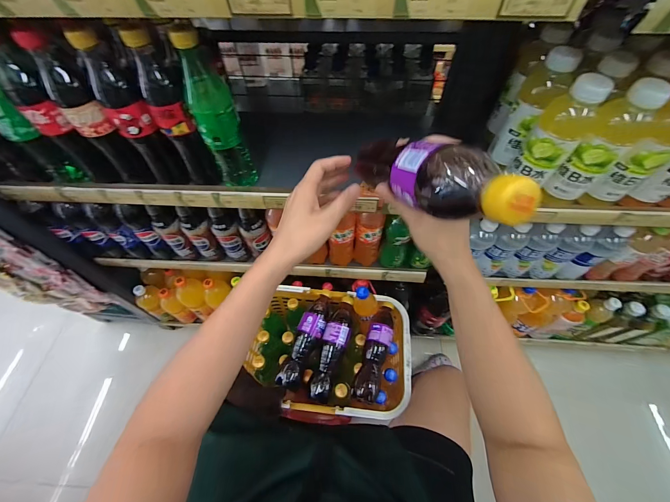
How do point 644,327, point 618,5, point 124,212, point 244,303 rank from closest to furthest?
1. point 244,303
2. point 618,5
3. point 124,212
4. point 644,327

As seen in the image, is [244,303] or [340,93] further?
[340,93]

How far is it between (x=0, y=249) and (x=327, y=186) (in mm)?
722

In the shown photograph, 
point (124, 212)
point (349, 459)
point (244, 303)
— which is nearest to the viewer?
point (244, 303)

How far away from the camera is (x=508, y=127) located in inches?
18.81

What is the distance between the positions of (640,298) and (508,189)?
3.873 feet

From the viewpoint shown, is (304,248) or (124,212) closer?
(304,248)

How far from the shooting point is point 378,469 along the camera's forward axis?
1.683 feet

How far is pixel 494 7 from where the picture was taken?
269mm

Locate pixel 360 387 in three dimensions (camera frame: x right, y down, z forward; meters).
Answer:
(0.055, 0.298, 0.628)

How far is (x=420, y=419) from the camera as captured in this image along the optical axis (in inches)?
23.52

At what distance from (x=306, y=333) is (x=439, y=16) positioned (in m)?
0.603

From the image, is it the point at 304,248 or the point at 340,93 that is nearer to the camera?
the point at 304,248

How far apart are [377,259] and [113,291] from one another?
0.826 m

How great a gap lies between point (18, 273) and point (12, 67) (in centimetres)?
56.4

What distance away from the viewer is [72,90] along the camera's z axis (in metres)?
0.399

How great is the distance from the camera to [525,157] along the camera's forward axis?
44.1cm

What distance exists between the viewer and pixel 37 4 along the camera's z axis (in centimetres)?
29.5

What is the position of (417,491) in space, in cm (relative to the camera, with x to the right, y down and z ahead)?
(13.6, 39.5, 47.0)

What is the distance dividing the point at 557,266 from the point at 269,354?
29.87 inches

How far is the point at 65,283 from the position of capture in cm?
69.2

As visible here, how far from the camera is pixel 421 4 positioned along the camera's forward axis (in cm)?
27.1

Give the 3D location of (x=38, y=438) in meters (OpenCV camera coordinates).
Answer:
(-1.222, 0.774, 1.182)
